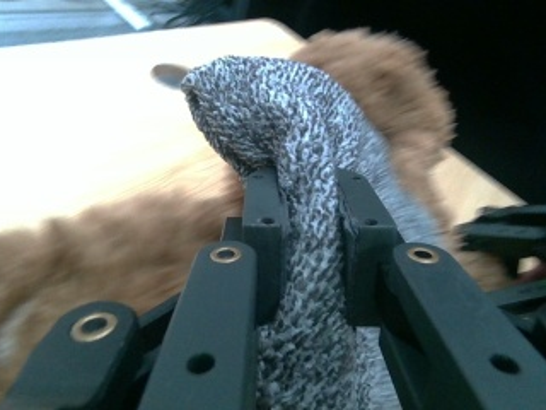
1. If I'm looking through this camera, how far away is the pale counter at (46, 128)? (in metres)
The scene depth at the pale counter at (46, 128) is 0.300 metres.
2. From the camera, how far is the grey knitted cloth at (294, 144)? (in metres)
Measured from the camera, the grey knitted cloth at (294, 144) is 0.099 metres away.
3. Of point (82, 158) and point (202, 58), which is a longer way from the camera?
Given point (82, 158) and point (202, 58), the farther one from the lens is point (202, 58).
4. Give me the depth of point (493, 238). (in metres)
In camera coordinates, point (493, 238) has a depth of 0.249 metres.
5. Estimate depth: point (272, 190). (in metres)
The camera sees point (272, 190) at a depth of 0.098 metres.
